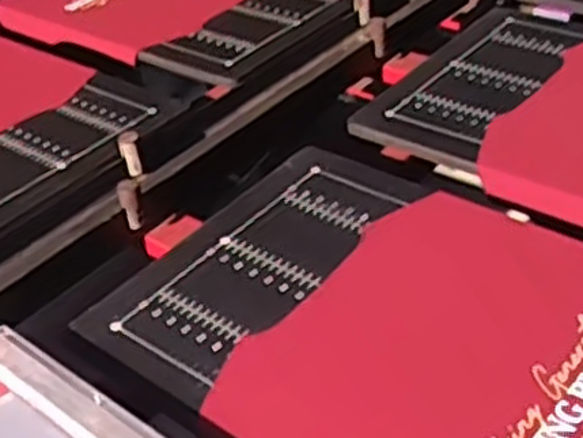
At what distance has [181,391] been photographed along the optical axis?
0.80 metres

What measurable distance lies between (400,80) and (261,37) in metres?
0.22

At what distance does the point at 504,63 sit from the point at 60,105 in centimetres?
59.8

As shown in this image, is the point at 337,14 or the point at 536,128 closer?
the point at 536,128

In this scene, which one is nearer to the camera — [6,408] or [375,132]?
[6,408]

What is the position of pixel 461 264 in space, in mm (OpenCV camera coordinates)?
(164, 44, 884)

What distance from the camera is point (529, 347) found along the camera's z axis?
80.9 cm

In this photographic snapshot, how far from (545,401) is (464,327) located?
99mm

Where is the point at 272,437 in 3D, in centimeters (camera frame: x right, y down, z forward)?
(-1.6, 17.7, 74.4)

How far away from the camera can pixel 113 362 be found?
826mm

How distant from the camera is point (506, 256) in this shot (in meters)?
0.89

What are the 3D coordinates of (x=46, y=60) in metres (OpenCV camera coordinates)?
(-0.364, -0.235, 1.313)

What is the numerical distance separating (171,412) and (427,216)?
343mm

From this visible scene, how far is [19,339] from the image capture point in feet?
2.67

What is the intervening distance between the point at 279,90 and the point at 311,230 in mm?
278

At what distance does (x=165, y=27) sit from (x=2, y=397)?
771 millimetres

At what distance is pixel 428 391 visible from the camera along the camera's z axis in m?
0.78

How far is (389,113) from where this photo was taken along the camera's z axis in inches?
44.74

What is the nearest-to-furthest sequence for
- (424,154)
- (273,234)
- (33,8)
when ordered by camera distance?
(273,234)
(424,154)
(33,8)

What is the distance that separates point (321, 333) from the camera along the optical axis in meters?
0.84

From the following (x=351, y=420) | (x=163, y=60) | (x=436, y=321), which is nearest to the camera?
(x=351, y=420)

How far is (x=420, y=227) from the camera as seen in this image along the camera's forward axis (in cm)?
93.6

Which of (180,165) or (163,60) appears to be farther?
(163,60)
